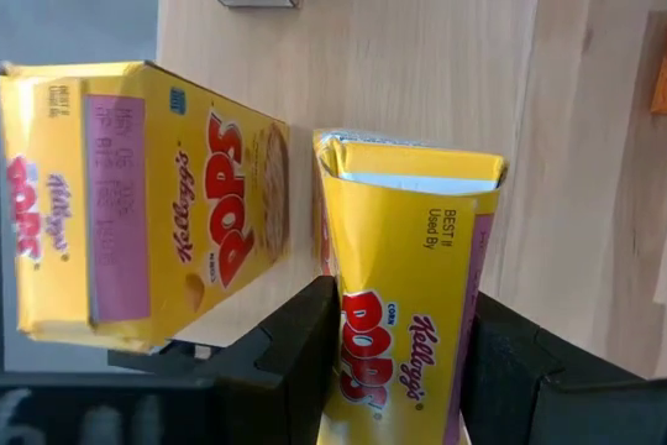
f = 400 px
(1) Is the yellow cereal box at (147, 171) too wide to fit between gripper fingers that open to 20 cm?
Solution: Nope
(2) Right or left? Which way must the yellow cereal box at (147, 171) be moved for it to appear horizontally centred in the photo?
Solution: Right
